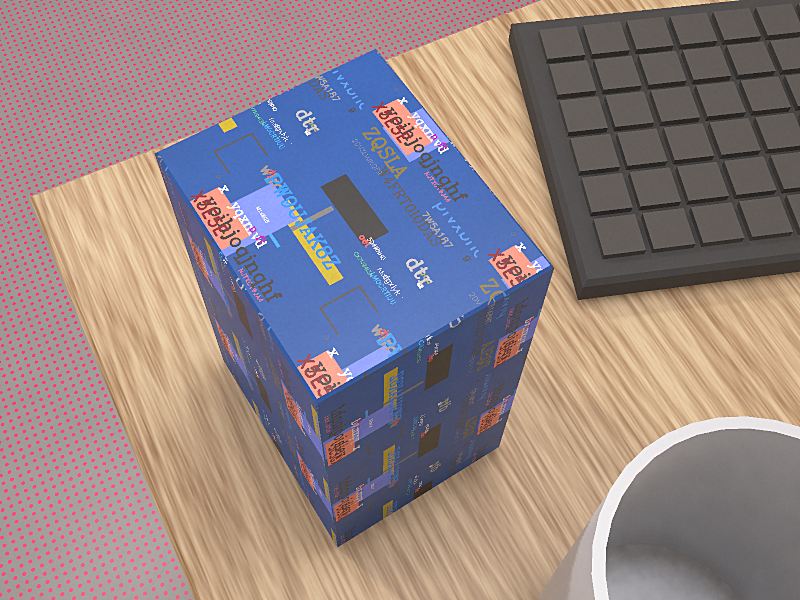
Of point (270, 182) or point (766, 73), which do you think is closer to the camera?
point (270, 182)

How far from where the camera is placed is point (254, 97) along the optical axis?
4.568 ft

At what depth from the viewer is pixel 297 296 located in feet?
0.759

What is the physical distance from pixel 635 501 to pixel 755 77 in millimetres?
217

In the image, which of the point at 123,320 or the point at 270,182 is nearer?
the point at 270,182

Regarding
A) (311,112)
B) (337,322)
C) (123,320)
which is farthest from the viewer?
(123,320)

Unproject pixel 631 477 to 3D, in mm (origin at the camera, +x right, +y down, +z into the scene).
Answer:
(53, 41, 229)

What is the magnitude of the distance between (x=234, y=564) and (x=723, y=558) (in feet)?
0.515

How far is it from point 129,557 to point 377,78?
0.940m

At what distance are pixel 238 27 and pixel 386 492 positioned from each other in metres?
1.252

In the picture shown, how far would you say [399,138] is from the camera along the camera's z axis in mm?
253

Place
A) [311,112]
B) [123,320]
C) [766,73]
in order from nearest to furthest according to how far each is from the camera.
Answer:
[311,112]
[123,320]
[766,73]

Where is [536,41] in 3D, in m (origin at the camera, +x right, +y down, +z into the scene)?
(0.057, -0.109, 0.419)

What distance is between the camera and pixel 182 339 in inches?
14.42

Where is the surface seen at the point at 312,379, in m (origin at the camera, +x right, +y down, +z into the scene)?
(-0.019, 0.018, 0.222)

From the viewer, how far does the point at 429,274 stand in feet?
0.770

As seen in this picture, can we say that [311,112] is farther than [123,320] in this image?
No

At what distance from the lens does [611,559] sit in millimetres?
327

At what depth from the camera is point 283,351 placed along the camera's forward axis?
22.5 cm

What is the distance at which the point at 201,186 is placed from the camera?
245 mm

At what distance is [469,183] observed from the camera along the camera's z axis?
24.7 cm

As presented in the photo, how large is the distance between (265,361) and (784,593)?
0.546 ft

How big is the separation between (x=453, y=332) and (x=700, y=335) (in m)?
0.170
